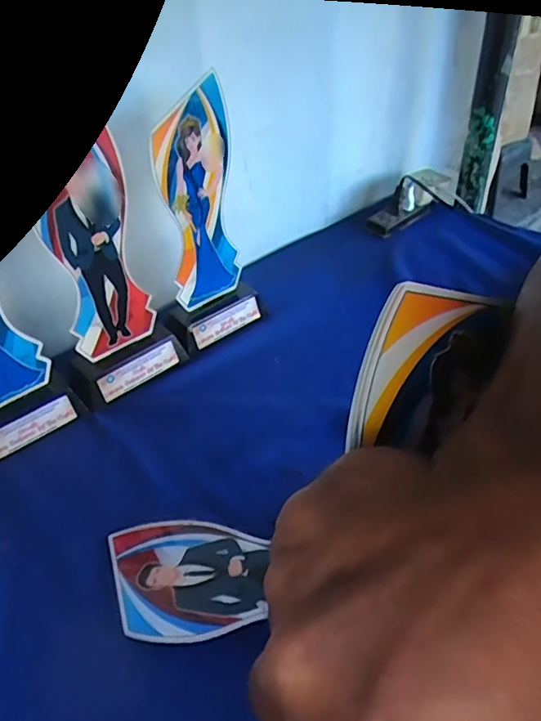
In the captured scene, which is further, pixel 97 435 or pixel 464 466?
pixel 97 435

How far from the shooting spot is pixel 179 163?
1.844 feet

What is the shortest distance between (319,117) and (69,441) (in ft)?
1.86

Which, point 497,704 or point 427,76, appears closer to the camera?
point 497,704

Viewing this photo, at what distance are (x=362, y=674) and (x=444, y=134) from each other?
0.96 metres

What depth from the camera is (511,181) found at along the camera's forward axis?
5.798 ft

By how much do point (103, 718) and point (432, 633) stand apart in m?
0.34

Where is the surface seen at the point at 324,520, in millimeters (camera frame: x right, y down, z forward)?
(16, 47, 158)

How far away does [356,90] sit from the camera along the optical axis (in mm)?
787

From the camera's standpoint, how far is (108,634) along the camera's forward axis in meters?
0.42

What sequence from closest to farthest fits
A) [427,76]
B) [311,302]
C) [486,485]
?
[486,485] < [311,302] < [427,76]

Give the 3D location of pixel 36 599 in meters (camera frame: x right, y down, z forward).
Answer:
(-0.195, 0.199, 0.446)

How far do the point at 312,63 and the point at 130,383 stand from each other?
1.618 ft

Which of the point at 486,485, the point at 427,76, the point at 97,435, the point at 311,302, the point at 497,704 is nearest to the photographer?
the point at 497,704

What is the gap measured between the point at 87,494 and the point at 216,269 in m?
0.31

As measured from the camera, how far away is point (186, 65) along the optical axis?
0.62m

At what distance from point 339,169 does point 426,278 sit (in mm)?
223

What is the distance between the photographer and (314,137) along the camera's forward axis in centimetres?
80.1

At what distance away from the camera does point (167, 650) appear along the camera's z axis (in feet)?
1.32

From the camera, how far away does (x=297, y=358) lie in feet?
2.14

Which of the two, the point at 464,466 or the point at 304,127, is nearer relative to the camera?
the point at 464,466

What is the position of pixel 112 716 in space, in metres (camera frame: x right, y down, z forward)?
(-0.111, 0.250, 0.375)

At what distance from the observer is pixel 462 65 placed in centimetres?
86.6
